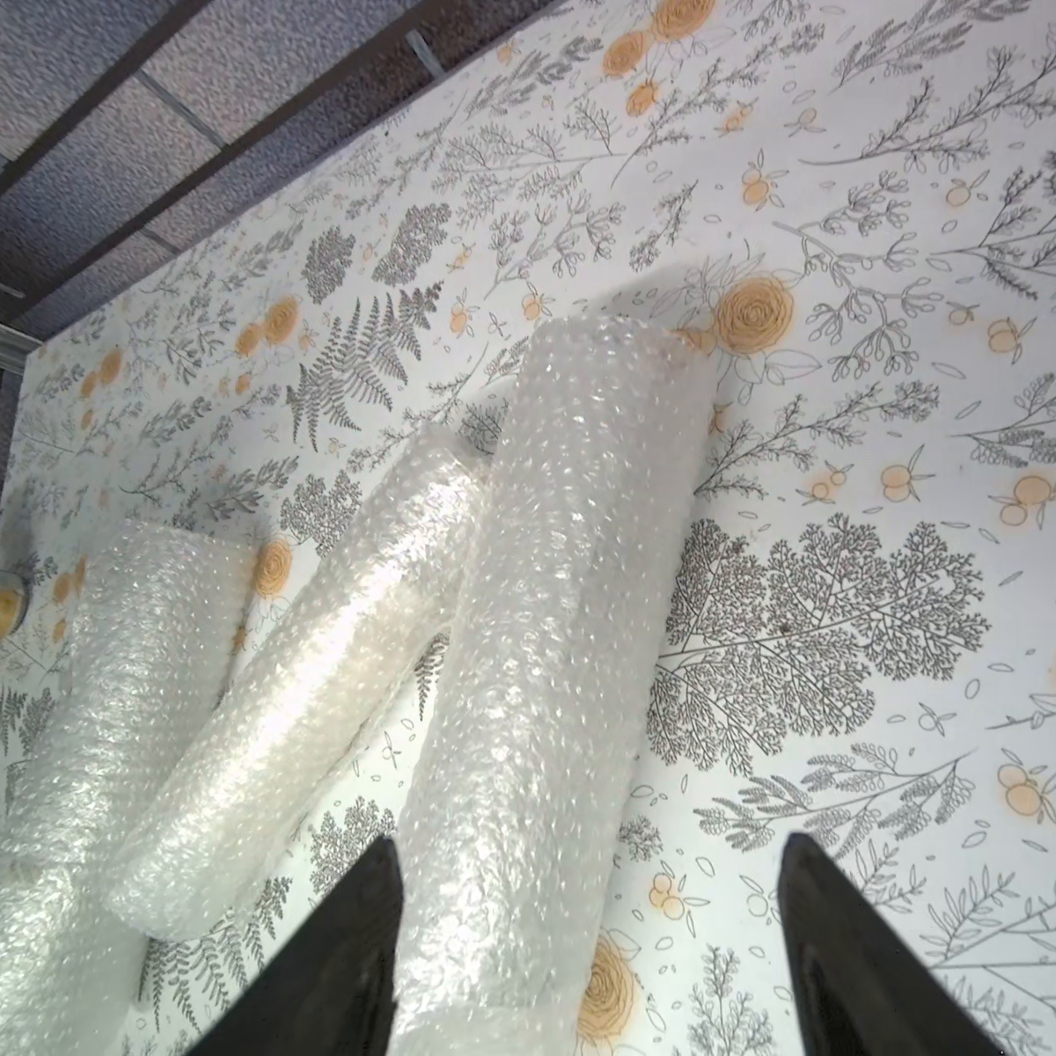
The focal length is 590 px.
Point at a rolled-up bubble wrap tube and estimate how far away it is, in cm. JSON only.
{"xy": [525, 764], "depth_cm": 21.8}
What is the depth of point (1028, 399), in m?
0.237
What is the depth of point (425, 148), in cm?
44.6
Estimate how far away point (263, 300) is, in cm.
50.3
